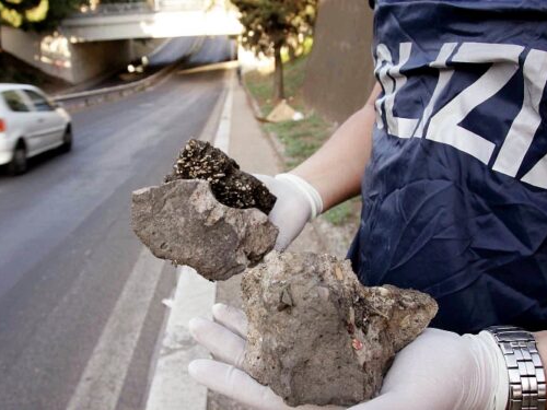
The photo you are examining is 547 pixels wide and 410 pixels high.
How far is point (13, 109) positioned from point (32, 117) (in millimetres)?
580

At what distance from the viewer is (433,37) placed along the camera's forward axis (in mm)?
1269

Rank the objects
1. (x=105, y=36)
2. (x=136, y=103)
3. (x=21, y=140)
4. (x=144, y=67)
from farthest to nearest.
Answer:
(x=144, y=67)
(x=105, y=36)
(x=136, y=103)
(x=21, y=140)

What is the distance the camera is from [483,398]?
117 centimetres

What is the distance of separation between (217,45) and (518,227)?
6455cm

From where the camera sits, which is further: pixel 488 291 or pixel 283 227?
pixel 283 227

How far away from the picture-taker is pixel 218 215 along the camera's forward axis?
1.50 meters

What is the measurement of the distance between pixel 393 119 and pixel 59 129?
1002cm

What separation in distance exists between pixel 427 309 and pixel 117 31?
39.9 metres

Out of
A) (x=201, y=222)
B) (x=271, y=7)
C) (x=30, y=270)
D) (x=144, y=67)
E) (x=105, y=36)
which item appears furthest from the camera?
(x=144, y=67)

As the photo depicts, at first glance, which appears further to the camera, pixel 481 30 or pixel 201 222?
pixel 201 222

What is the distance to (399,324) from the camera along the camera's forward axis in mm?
1208

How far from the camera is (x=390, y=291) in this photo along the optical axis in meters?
1.23

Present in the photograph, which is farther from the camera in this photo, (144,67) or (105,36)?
(144,67)

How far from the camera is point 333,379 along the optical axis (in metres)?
1.13

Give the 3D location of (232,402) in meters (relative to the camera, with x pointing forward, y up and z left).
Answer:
(2.58, -1.01, 0.21)

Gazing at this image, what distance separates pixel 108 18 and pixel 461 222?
131ft

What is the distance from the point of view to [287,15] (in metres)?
16.4

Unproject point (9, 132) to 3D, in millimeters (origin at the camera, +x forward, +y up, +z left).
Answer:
(8251, 1162, 4250)

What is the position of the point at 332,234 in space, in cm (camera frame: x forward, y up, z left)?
(451, -26, -52)

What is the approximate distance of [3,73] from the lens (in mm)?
30310

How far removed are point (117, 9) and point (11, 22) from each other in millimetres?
9281

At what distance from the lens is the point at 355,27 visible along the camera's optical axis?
37.6 feet
